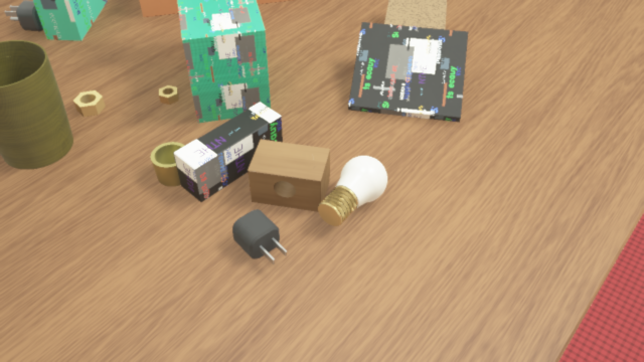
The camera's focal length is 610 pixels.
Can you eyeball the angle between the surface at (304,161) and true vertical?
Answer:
90°.
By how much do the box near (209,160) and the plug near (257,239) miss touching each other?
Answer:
58 millimeters.
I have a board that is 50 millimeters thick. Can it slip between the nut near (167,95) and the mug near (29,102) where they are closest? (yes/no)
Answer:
Yes.
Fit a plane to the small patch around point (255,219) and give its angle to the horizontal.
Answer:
1°.
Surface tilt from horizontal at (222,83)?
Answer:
90°.
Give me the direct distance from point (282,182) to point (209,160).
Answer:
68 millimeters.
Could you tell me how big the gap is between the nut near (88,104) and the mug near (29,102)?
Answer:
22 millimeters.
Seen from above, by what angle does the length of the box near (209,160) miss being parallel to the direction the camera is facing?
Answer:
44°.
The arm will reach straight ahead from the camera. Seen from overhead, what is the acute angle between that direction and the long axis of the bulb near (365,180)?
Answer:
36°.
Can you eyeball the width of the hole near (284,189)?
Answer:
20 millimeters.
